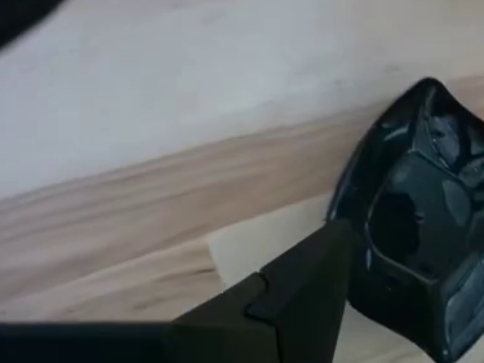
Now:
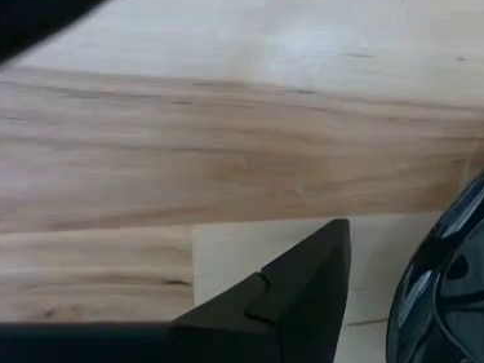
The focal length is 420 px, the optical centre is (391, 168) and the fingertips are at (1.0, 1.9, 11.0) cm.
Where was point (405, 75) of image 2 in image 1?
[303, 105]
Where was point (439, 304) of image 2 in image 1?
[375, 242]
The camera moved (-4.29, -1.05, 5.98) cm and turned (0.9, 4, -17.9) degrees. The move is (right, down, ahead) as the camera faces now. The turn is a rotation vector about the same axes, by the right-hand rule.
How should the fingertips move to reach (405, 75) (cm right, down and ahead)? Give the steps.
In image 1: (303, 105)
Lens distortion: small
Corrected for the turn = (303, 105) rotated by (-0.9, -4, 17.9) degrees = (296, 82)
Parallax in x = 296 - 405 = -109 px
Pixels from centre = 296 - 391 = -95 px
Depth = (focal length * move right - pixels from centre * move ahead) / parallax = (420 * (-4.29) - (-95) * 5.98) / (-109) = (-1801.8 - (-568.1)) / (-109) = -1233.7 / (-109) = 11.3 cm
Right of the camera = (x - centre x) * depth / focal length = (405 - 391) * 11.3 / 420 = 0.4 cm
Down from the camera = (y - centre y) * depth / focal length = (75 - 168) * 11.3 / 420 = -2.5 cm
Offset = (right, down, depth) - fingertips = (0.4, -2.5, 11.3) - (1.0, 1.9, 11.0) = (-0.6, -4.4, 0.3) cm
If I closed now, would that point be between the fingertips? no
